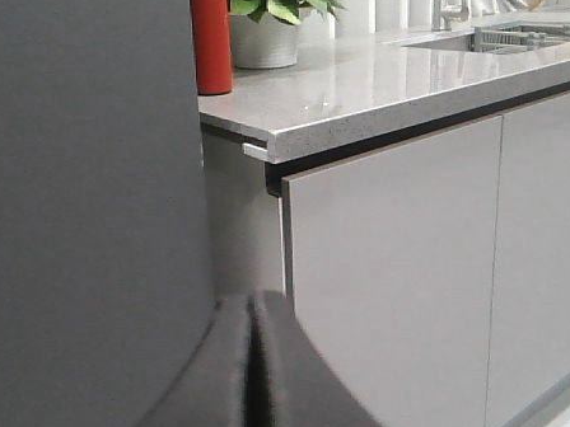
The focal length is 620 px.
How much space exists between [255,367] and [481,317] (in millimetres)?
1302

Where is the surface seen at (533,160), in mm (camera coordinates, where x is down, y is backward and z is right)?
(-107, -1278, 490)

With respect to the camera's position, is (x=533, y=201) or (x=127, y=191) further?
(x=533, y=201)

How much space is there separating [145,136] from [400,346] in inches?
26.30

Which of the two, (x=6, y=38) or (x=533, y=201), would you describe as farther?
(x=533, y=201)

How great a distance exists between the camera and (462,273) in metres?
1.215

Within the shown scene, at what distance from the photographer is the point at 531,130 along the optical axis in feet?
4.070

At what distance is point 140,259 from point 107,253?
4.3 cm

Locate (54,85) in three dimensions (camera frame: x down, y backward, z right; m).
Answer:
(-0.117, -0.556, -0.211)

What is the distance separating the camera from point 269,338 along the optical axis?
0.095 metres

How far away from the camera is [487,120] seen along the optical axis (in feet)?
3.750

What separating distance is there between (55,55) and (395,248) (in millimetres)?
652

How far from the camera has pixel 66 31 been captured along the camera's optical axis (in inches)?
21.71

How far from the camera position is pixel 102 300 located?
648 millimetres

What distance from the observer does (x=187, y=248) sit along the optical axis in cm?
71.6

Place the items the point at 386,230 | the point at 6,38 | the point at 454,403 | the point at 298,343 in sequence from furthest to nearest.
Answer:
the point at 454,403, the point at 386,230, the point at 6,38, the point at 298,343

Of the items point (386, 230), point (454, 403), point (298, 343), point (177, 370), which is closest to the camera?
point (298, 343)

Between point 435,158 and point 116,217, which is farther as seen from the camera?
point 435,158

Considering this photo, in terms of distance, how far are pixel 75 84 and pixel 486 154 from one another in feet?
2.685

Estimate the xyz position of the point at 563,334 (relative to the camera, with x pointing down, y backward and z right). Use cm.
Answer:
(28.8, -159.6, 66.5)

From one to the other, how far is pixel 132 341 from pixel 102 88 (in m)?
0.275

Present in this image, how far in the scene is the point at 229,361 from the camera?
0.087 meters

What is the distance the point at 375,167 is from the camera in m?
0.951
